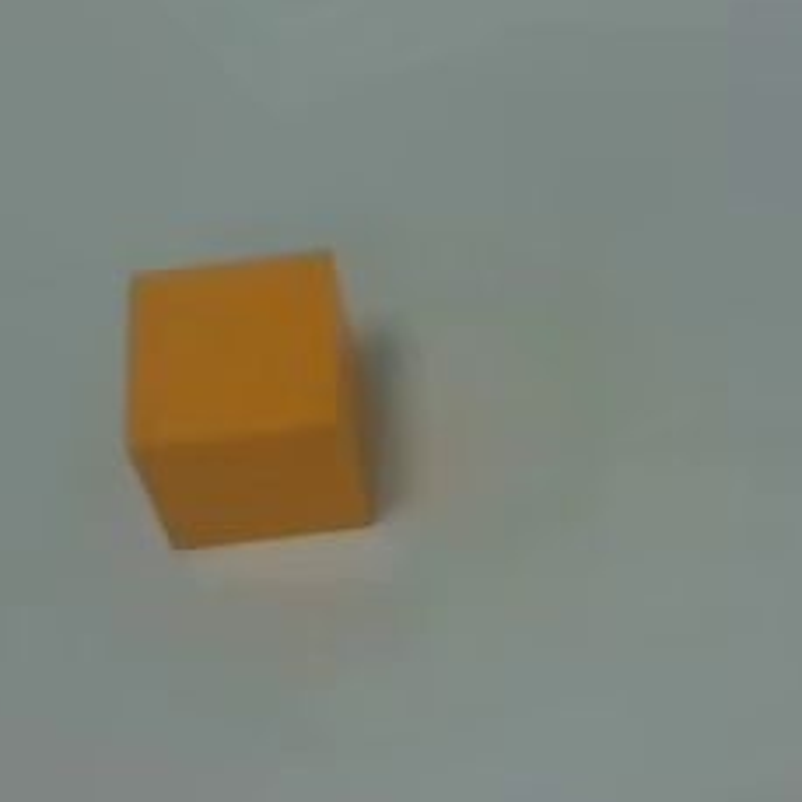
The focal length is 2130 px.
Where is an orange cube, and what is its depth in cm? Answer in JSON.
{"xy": [250, 401], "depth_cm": 33.1}
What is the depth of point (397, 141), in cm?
40.9
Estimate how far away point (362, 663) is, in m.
0.341
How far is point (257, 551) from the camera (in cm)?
35.6
